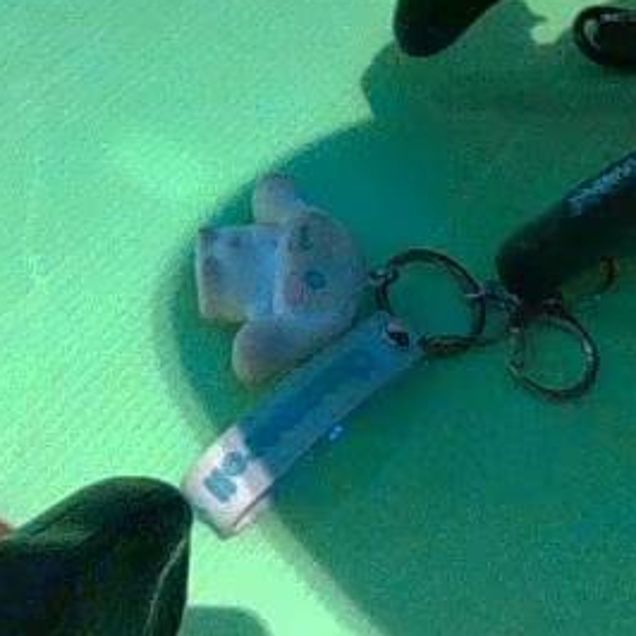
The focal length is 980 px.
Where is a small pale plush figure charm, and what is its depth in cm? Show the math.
Pixel: (283, 278)
Opposite edges: (215, 319), (340, 227)
Apparent span = sqrt((340 - 215)^2 + (319 - 227)^2) = 155 px
True span: about 3.5 cm
Distance = focal length * true span / apparent span = 980 * 3.5 / 155 = 22.1 cm
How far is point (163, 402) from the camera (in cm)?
21.4
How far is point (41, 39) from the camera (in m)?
0.26
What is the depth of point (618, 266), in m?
0.25
